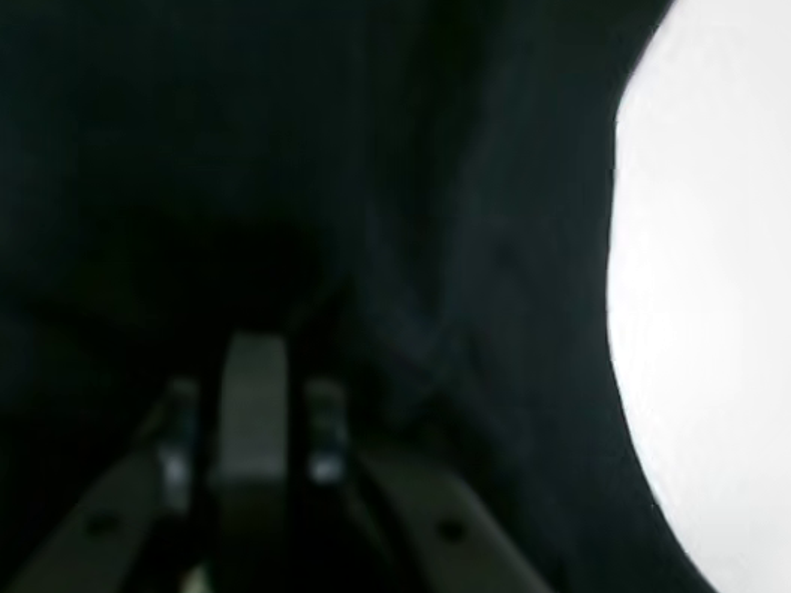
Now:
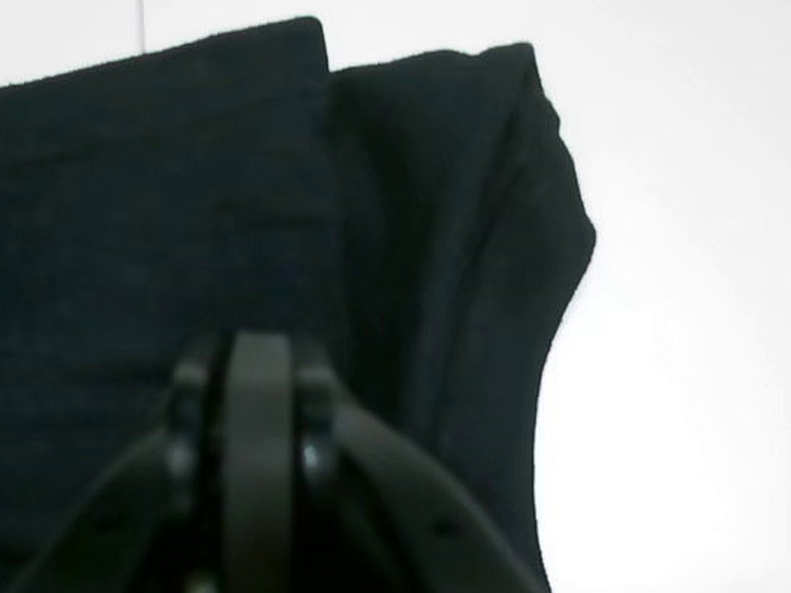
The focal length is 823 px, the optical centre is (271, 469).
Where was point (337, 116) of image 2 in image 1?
out of view
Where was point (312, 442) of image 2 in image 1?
on the gripper
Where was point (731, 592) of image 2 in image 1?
[669, 232]
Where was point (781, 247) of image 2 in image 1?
out of view
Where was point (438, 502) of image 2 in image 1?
on the gripper
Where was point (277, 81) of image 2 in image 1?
out of view
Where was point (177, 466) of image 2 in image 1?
on the gripper
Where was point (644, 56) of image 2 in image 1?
out of view
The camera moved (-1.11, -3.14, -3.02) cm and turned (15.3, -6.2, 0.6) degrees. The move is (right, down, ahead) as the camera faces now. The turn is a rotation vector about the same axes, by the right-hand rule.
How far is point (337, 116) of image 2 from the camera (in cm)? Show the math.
Same point in image 1: out of view, so can't triangulate
Depth by eye ≈ 19.0 cm
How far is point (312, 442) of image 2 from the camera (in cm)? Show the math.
Same point in image 1: it moves with the camera, so can't triangulate
Depth by eye ≈ 9.8 cm
